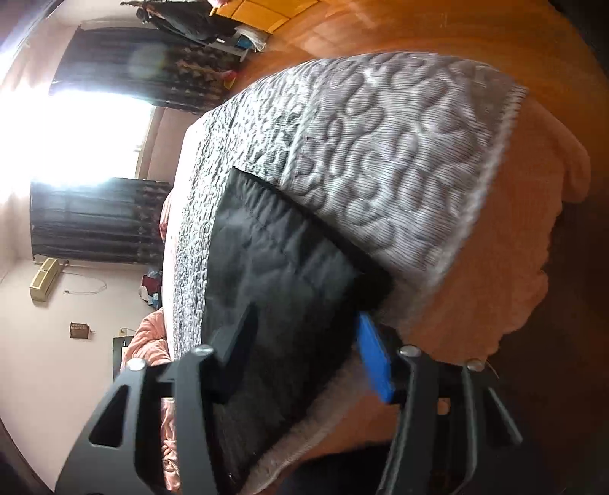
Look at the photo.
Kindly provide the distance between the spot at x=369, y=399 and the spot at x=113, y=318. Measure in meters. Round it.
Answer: Looks like 3.01 m.
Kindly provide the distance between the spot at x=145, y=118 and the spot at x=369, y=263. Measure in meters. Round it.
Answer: Looks like 3.64 m.
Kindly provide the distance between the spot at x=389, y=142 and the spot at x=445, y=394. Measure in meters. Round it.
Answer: Looks like 0.14 m.
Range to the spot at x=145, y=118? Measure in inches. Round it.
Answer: 92 in.
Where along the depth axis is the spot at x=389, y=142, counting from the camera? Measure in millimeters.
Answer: 132 mm, roughly.
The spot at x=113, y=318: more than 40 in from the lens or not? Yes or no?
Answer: Yes
